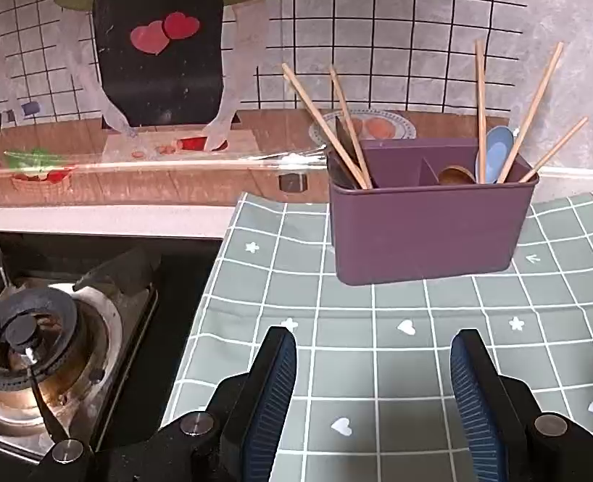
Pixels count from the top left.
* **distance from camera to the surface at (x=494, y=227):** 38.2 cm
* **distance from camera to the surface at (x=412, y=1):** 38.9 cm
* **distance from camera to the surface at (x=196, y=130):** 50.5 cm
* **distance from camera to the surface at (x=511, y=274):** 41.1 cm
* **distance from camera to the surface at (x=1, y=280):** 43.5 cm
